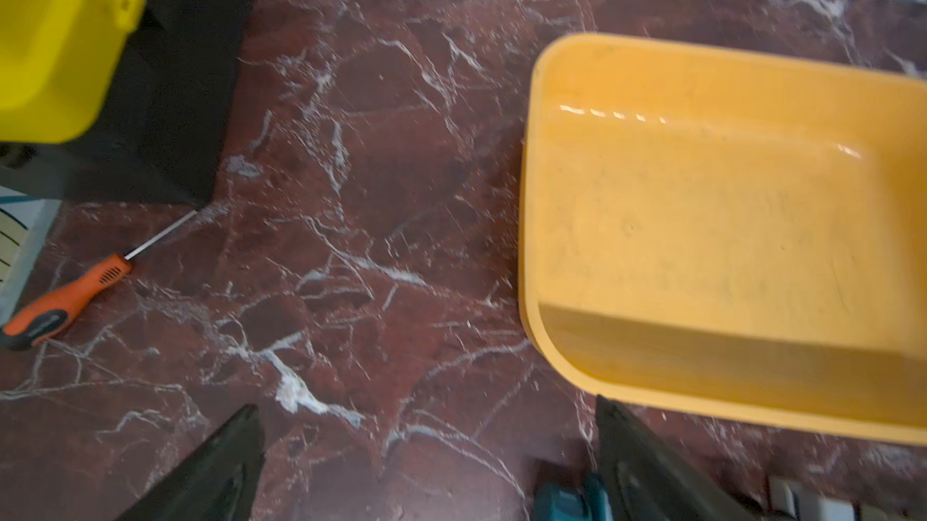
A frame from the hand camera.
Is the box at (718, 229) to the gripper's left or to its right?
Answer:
The answer is right.
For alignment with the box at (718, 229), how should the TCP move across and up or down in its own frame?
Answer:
Move 250 millimeters to the right and 59 millimeters down.
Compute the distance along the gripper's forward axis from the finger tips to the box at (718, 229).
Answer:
Roughly 205 millimeters ahead of the tips.
